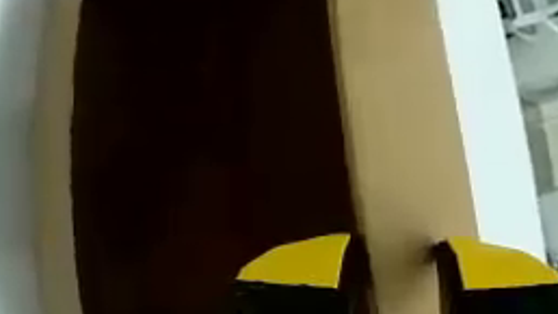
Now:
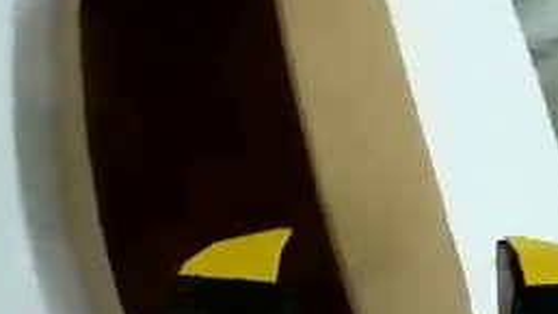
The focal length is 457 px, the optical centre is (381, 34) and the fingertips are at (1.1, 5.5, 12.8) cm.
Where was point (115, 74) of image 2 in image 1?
[105, 84]
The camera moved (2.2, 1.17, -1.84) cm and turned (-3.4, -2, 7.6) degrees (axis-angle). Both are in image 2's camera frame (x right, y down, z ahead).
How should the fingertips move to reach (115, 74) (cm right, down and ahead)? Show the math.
In image 1: (105, 84)
Lens distortion: large, but it has little effect on this depth
Corrected for the turn = (105, 84) rotated by (3.4, 2, -7.6) degrees = (135, 90)
Parallax in x = 135 - 115 = 20 px
Pixels from centre = 135 - 381 = -246 px
Depth = (focal length * move right - pixels from centre * move ahead) / parallax = (457 * 2.2 - (-246) * (-1.84)) / 20 = (1005.4 - 452.64) / 20 = 552.76 / 20 = 27.6 cm
Right of the camera: about -18.4 cm
Down from the camera: about 2.8 cm
Offset = (right, down, depth) - fingertips = (-18.4, 2.8, 27.6) - (1.1, 5.5, 12.8) = (-19.5, -2.7, 14.8) cm
Between the fingers? no
